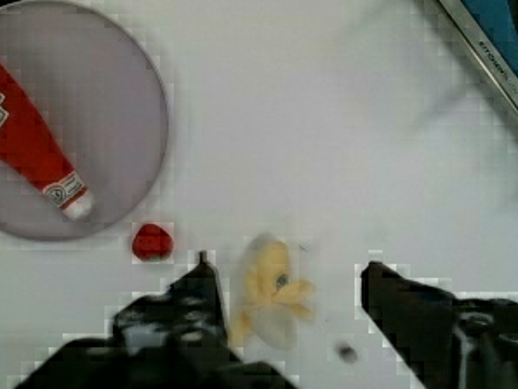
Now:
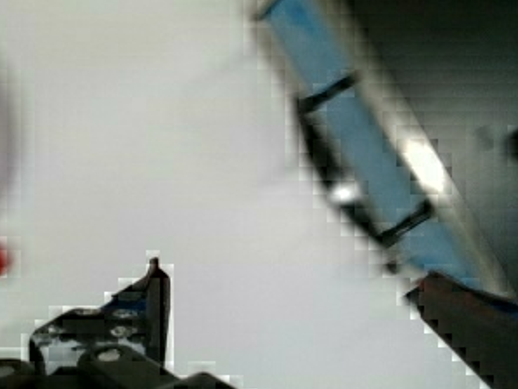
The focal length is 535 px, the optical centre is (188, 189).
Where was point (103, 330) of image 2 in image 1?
on the gripper
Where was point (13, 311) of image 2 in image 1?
out of view
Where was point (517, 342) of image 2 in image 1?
on the gripper
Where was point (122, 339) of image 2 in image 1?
on the gripper
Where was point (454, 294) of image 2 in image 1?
on the gripper
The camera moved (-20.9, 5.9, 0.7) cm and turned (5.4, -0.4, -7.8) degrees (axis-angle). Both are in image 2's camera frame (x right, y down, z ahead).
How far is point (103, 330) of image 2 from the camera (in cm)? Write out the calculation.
In image 1: it moves with the camera, so can't triangulate
Depth by eye: about 11.6 cm
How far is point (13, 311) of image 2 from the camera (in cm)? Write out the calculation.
In image 1: out of view, so can't triangulate
Depth by eye: about 54.2 cm
